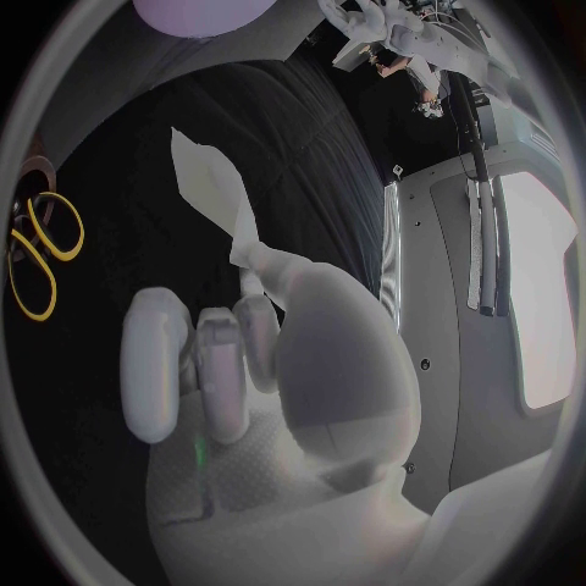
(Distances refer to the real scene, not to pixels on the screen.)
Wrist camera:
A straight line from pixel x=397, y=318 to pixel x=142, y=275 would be 174cm long.
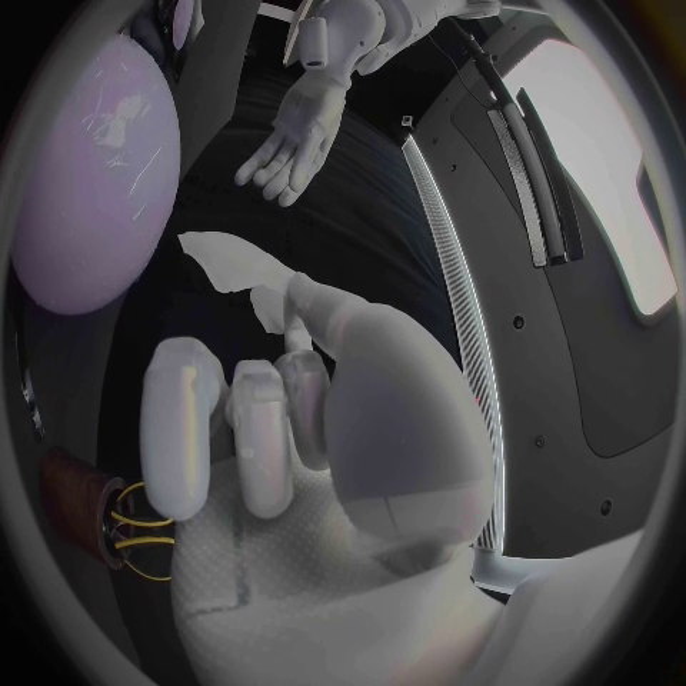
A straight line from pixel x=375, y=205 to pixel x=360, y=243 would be 43cm long.
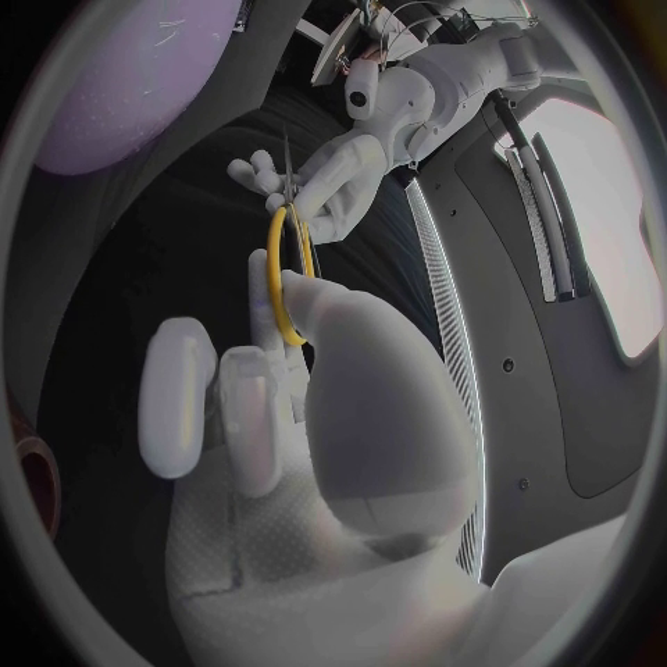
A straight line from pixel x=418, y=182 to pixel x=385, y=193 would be 96cm long.
